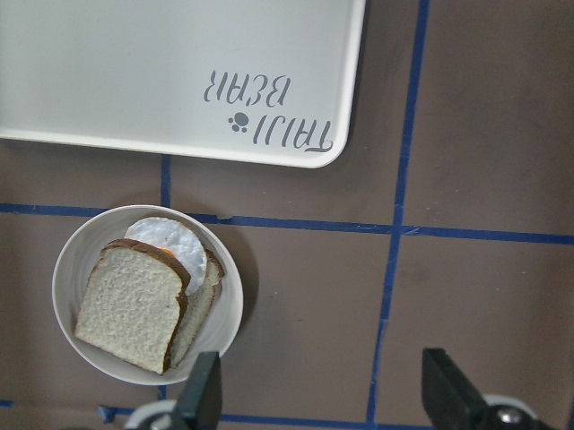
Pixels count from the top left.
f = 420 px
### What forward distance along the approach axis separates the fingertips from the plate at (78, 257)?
Roughly 27.4 centimetres

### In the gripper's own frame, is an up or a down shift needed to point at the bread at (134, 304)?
Down

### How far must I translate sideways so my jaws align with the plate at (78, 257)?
Left by 23.2 centimetres

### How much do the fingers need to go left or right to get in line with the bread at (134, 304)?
Left by 16.7 centimetres

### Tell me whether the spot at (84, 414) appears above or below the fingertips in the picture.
Below

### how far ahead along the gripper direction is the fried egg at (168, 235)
Roughly 26.3 centimetres

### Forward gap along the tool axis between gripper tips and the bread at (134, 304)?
Roughly 25.3 centimetres

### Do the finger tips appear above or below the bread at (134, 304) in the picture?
Below

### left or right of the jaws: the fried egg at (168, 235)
Left

